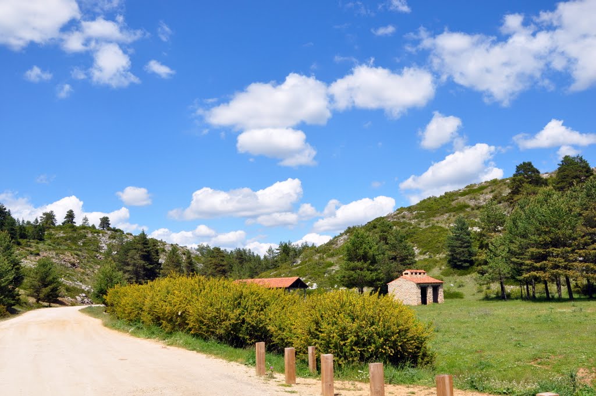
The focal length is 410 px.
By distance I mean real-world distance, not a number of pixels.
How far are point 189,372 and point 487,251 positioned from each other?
46.9 metres

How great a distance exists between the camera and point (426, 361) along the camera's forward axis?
14.0 metres

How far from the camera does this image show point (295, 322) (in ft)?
47.0

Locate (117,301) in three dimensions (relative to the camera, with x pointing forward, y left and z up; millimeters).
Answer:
(32781, 14508, -8367)

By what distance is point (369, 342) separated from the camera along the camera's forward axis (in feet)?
42.6

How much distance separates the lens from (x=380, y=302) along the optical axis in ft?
44.4

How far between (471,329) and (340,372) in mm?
14517

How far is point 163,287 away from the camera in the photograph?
972 inches

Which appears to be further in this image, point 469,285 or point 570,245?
point 469,285

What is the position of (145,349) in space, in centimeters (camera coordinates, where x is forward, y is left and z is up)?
(1830, 684, -682)

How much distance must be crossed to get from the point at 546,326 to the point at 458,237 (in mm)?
42455

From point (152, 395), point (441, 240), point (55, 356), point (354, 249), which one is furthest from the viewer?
point (441, 240)

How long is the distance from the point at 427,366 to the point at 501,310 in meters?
24.7

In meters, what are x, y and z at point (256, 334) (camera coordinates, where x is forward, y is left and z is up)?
(17.70, 1.81, -5.94)

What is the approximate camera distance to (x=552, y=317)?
88.2 feet

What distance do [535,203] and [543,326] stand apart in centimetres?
3609

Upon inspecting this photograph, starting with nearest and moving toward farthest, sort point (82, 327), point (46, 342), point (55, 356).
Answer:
point (55, 356) < point (46, 342) < point (82, 327)

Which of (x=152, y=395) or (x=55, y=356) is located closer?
(x=152, y=395)

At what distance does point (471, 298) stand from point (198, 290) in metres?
40.3

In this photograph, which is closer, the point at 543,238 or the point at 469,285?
the point at 543,238

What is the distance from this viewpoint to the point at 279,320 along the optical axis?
1628 cm

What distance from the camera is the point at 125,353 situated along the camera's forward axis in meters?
16.9

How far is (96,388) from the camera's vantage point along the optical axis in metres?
10.5
